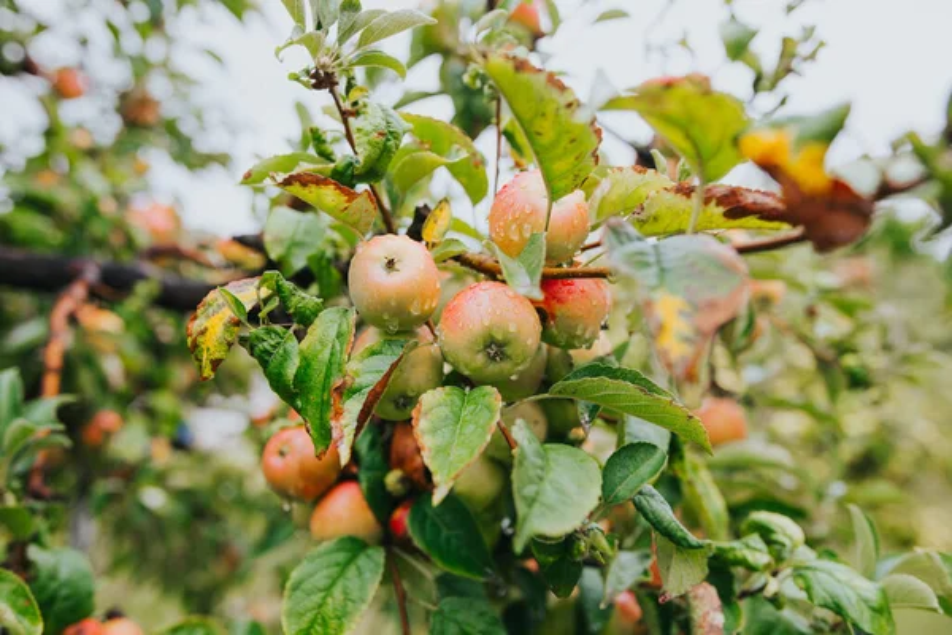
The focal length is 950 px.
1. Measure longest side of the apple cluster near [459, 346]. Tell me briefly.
About 236 mm.
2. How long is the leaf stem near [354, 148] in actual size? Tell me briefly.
Maybe 91 mm.
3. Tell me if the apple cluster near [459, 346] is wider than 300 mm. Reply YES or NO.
NO
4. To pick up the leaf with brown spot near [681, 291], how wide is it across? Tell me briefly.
Close to 47 mm.
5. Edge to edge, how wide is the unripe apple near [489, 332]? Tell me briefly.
Roughly 54 mm.
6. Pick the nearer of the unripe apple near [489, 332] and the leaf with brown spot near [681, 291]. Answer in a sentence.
That would be the leaf with brown spot.
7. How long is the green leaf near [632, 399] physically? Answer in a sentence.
It measures roughly 79 mm.
